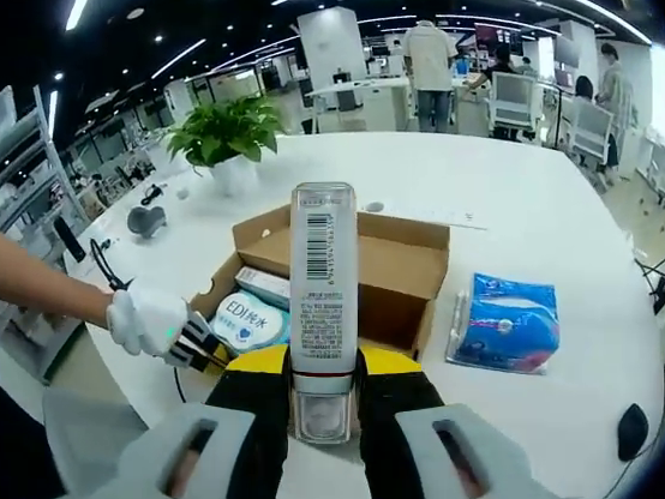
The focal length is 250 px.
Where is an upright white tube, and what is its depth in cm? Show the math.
Location: (323, 290)
Endpoints: (291, 314), (357, 314)
Apparent size = 357 - 291 = 66 px
Physical size: about 2.6 cm
Distance from the camera = focal length * physical size / apparent size = 250 * 2.6 / 66 = 9.8 cm
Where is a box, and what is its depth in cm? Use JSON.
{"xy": [394, 265], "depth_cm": 33.1}
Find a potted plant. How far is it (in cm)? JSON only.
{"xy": [228, 132], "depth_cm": 65.2}
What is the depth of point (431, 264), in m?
0.322
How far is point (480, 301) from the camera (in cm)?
24.7
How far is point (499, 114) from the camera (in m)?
1.724
